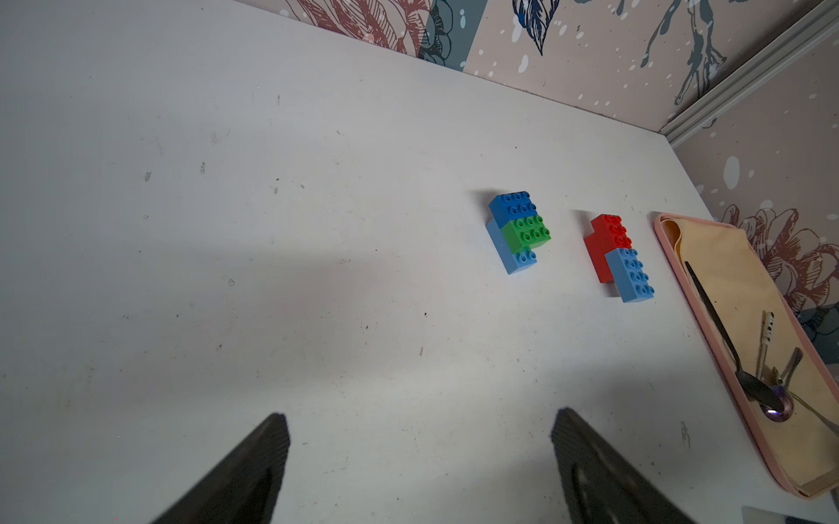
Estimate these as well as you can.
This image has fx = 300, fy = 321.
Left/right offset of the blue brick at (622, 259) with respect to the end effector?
0.258 m to the right or so.

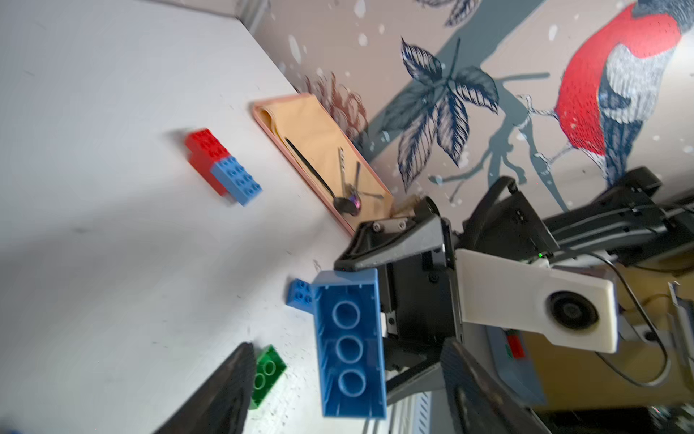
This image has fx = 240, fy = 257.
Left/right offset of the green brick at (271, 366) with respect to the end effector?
0.083 m to the left or so.

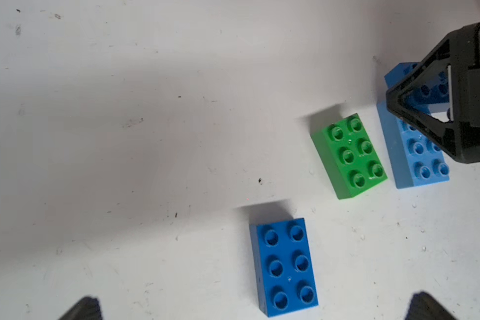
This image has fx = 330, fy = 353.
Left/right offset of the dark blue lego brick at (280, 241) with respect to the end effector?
0.018 m to the right or so.

